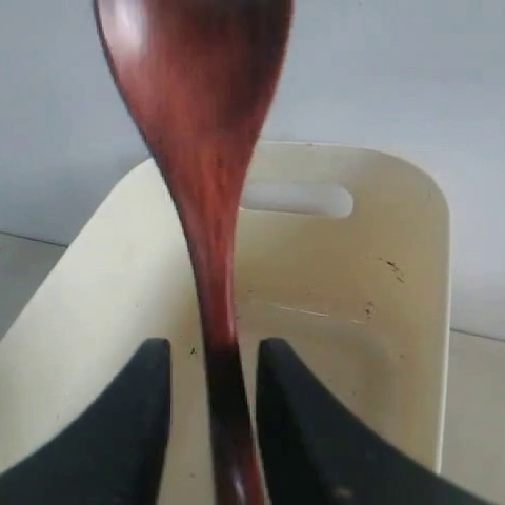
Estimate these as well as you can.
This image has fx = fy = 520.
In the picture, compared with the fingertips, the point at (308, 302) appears higher.
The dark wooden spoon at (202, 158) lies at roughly 0.10 metres from the camera.
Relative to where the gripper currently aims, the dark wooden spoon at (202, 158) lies 0.00 metres left and 0.05 metres up.
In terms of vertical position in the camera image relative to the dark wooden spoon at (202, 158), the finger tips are further down.
